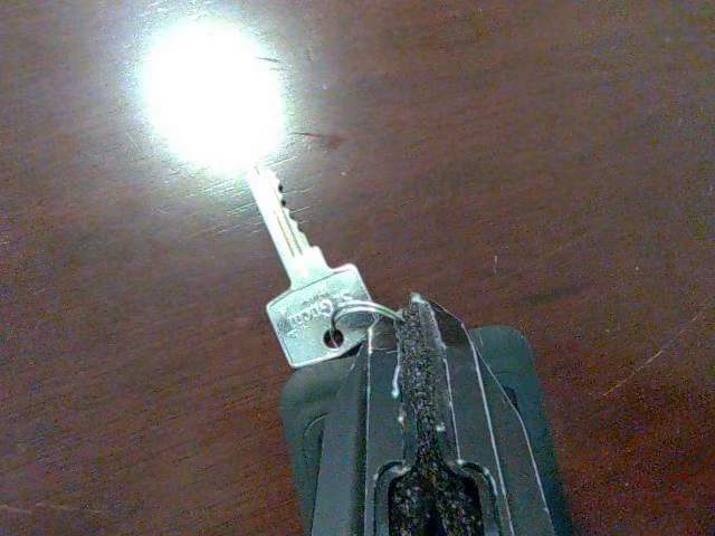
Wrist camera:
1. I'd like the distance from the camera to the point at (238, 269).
Its depth is about 5.2 in.
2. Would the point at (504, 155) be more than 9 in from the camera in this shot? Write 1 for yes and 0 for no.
0
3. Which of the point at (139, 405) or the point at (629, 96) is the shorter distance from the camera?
The point at (139, 405).
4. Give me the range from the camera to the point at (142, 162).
Roughly 5.6 in from the viewpoint.
